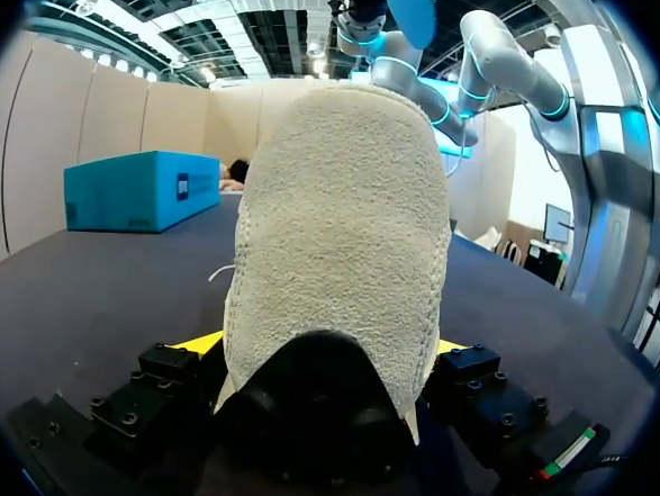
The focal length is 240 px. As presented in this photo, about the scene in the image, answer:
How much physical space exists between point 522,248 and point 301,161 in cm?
316.4

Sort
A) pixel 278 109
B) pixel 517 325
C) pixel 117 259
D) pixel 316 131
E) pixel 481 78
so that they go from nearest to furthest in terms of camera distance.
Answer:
pixel 316 131
pixel 517 325
pixel 117 259
pixel 481 78
pixel 278 109

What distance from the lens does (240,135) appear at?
2.197 m

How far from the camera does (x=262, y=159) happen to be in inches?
2.49

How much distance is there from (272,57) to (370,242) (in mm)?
5520

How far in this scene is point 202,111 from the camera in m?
2.104

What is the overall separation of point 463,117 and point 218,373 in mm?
791

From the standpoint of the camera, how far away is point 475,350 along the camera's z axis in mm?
73

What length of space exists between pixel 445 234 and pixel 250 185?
60 millimetres

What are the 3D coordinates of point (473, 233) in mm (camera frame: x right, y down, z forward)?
(1614, -160, 2315)

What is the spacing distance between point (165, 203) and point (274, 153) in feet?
1.287

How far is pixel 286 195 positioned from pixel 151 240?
1.155 ft

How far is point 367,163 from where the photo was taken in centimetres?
6.1

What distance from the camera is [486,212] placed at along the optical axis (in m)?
2.263

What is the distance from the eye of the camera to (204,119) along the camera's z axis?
7.078 ft

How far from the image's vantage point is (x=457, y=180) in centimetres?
206.4

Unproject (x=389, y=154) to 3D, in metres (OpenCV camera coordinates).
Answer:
(0.017, -0.026, 0.061)

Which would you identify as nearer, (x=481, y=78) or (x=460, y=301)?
(x=460, y=301)

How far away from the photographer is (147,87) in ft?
4.565

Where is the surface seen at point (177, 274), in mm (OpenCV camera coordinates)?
(-156, 28, 206)

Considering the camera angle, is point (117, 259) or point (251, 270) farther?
point (117, 259)

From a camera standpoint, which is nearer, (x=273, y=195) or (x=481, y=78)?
(x=273, y=195)

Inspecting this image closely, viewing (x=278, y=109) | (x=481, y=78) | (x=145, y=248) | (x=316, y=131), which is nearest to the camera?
(x=316, y=131)
